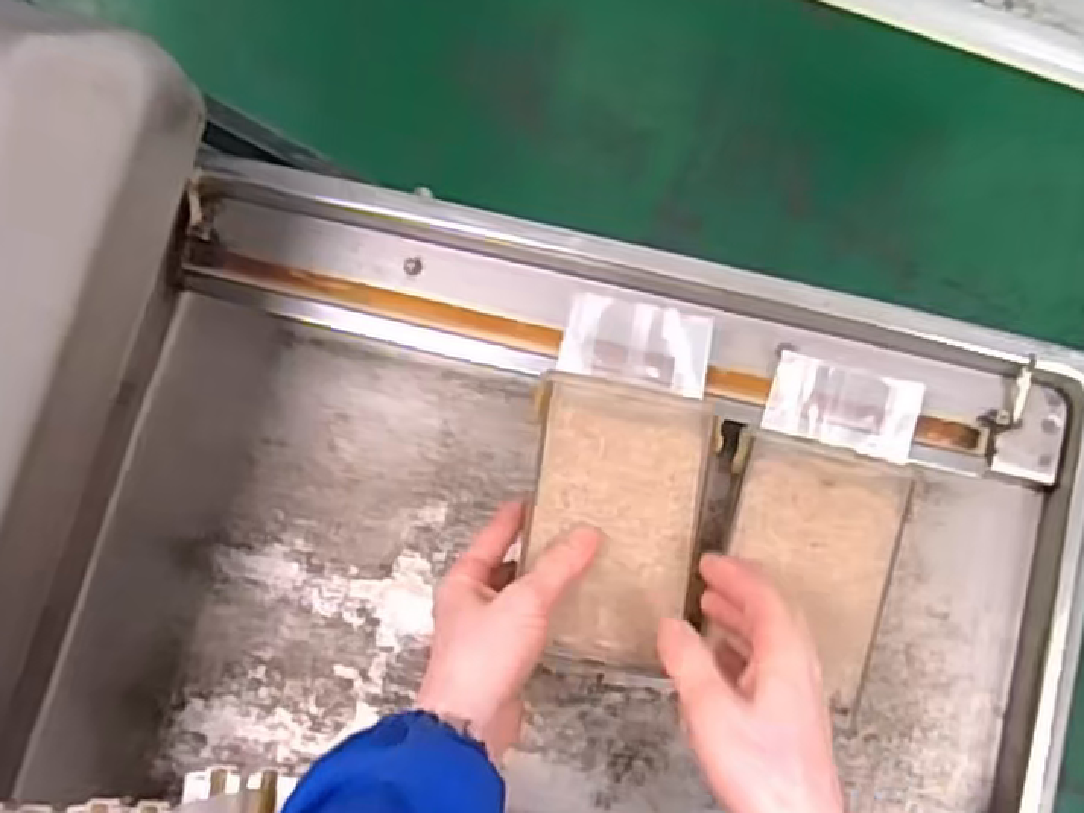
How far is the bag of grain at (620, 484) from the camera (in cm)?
60.2
